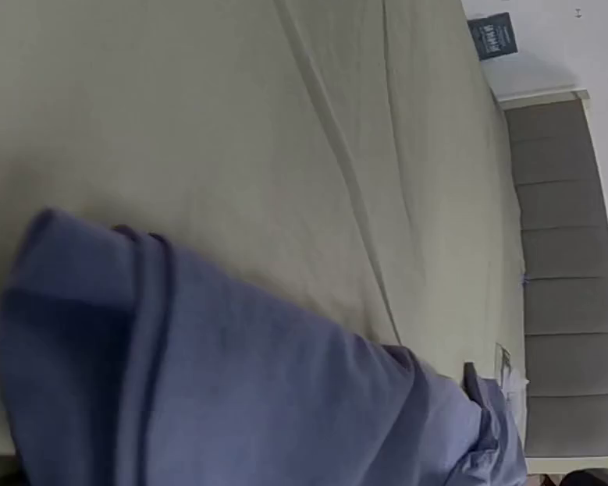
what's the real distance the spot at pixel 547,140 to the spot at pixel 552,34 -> It comes to 34.0 centimetres.
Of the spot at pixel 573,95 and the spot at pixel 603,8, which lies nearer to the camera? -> The spot at pixel 603,8 is closest.
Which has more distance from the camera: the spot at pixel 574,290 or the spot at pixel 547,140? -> The spot at pixel 547,140 is further away.
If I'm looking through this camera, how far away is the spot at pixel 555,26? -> Roughly 110.7 centimetres from the viewpoint.
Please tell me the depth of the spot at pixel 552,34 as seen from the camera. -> 113.9 centimetres.
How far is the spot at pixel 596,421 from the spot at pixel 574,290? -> About 35.8 centimetres, straight-line.
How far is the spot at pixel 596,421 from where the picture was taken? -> I'd estimate 89.9 centimetres.
